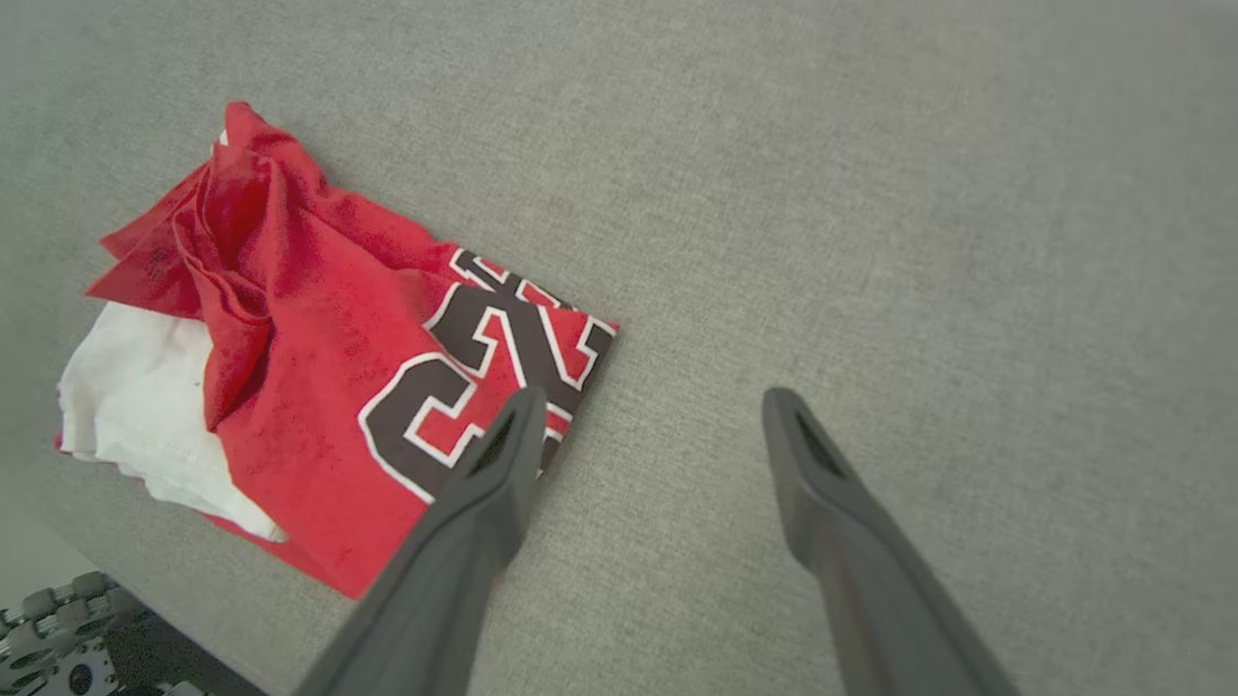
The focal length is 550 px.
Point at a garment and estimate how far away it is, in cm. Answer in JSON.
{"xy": [381, 335], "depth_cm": 20.2}
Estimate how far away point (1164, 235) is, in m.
0.224
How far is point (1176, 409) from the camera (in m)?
0.204
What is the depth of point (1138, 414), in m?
0.205
